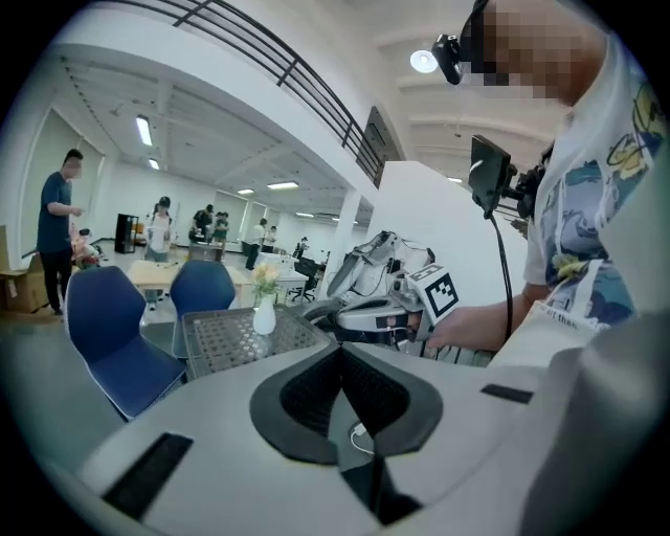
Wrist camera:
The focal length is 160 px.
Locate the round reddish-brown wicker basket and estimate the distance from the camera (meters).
not visible
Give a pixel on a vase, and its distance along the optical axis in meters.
(264, 318), 0.67 m
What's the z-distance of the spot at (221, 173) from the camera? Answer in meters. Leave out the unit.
3.78
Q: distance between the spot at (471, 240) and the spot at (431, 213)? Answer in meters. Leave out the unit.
1.03
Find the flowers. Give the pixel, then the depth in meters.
(266, 277), 0.62 m
